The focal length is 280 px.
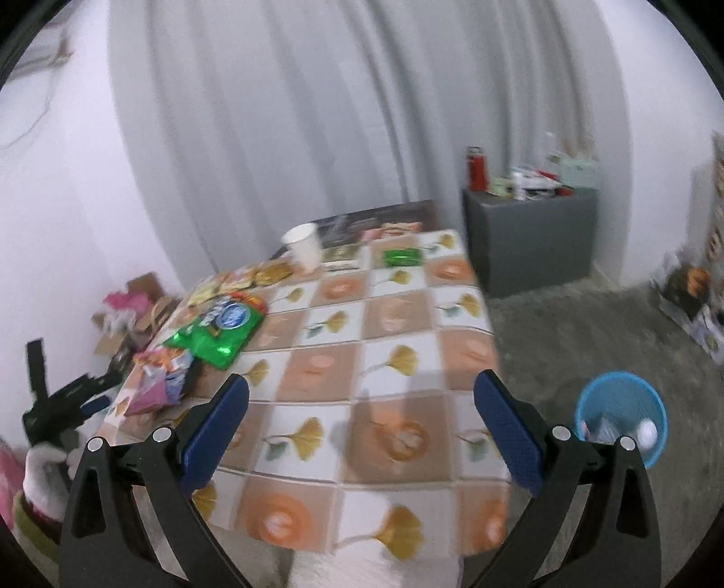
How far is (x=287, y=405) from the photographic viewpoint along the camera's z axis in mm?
305

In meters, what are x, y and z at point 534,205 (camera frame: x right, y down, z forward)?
(0.644, -0.342, 0.832)

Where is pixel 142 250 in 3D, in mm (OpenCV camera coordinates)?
(-1114, -250, 1103)

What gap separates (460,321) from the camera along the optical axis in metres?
0.353

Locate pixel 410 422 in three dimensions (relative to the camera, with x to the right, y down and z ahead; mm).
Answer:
(50, 120, 249)

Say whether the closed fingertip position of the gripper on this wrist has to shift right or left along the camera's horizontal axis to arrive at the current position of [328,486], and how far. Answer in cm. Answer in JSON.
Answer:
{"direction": "left", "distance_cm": 2.8}

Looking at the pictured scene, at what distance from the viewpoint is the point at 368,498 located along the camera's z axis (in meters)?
0.192

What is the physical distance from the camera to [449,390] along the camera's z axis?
0.269 m

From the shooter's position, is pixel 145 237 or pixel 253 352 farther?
pixel 145 237

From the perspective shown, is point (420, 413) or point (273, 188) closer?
point (420, 413)

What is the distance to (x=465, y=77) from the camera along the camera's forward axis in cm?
83.4

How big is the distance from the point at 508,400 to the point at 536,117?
55.32 inches

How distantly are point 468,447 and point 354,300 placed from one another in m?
0.302

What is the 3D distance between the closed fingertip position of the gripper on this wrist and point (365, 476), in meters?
0.146

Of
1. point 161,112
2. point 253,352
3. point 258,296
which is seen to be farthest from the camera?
point 161,112

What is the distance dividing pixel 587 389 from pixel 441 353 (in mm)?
425

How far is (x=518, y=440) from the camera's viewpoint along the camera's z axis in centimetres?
6.9

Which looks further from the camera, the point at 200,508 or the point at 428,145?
the point at 428,145

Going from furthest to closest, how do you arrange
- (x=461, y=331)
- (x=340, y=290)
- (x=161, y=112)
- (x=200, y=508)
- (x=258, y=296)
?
(x=161, y=112), (x=258, y=296), (x=340, y=290), (x=461, y=331), (x=200, y=508)

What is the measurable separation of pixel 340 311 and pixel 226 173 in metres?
1.117

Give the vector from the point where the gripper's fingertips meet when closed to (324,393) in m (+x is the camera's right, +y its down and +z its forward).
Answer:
(-0.040, 0.073, 0.180)

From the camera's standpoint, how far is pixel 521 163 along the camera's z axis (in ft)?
3.410

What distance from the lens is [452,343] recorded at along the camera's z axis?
1.060ft

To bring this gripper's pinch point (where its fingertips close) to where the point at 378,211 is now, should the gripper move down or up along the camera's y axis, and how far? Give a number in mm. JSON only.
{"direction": "up", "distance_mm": 365}

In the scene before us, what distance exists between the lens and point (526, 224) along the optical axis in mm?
878

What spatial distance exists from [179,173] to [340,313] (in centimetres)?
136.4

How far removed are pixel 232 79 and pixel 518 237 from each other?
4.670 ft
